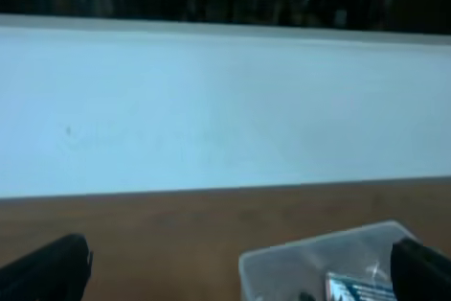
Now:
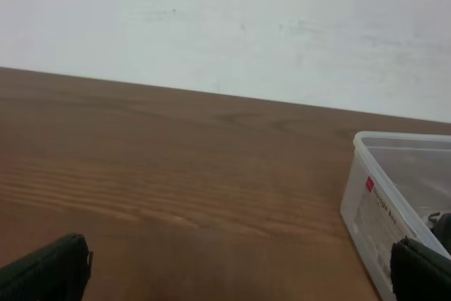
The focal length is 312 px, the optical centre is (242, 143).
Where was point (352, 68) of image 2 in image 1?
[249, 160]
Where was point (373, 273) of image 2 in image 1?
out of view
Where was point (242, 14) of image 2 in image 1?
[155, 136]
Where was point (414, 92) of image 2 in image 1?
[299, 169]
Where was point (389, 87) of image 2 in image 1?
[280, 169]
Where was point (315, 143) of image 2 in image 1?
[225, 233]
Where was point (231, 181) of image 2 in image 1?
[160, 292]
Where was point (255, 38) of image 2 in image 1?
[169, 151]
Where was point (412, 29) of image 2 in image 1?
[287, 130]
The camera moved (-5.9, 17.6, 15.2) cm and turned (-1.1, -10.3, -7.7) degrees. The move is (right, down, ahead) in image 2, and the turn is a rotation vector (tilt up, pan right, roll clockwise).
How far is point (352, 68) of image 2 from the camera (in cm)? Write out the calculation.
Same point in image 1: (249, 160)
Lens distortion: small
With the camera's turn undone = (249, 160) rotated by (1.1, 10.3, 7.7) degrees = (304, 159)
Shift in y = 159 − 68 = 91 px
Pixels from centre = 159 − 143 = 16 px
Depth = (focal length × move down − pixels from centre × move ahead) / shift = (312 × 17.6 − 16 × 15.2) / 91 = (5491.2 − 243.2) / 91 = 5248 / 91 = 57.7 cm
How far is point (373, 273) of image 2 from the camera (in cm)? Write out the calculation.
Same point in image 1: out of view, so can't triangulate
Estimated depth ≈ 28.7 cm
